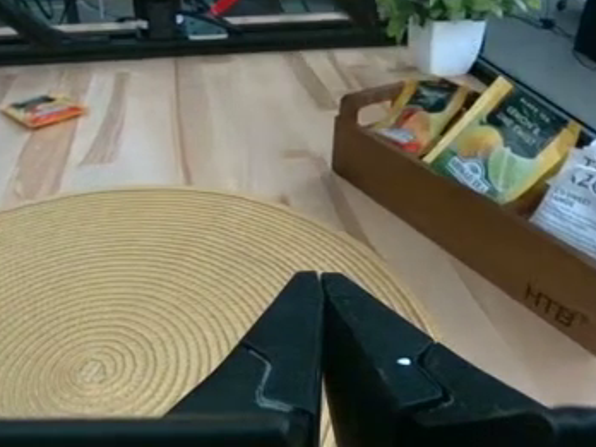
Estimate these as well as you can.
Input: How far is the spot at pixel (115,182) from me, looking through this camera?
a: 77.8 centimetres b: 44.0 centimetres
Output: b
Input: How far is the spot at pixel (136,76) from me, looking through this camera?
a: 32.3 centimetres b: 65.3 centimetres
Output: b
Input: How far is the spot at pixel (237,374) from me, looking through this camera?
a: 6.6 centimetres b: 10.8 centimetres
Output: a
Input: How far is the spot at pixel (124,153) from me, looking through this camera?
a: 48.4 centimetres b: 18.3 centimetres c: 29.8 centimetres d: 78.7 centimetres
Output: a
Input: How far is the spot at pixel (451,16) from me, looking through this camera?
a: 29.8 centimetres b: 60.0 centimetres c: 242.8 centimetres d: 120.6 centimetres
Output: b
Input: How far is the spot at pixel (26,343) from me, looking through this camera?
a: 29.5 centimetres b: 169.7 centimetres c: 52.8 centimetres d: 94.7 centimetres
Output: a
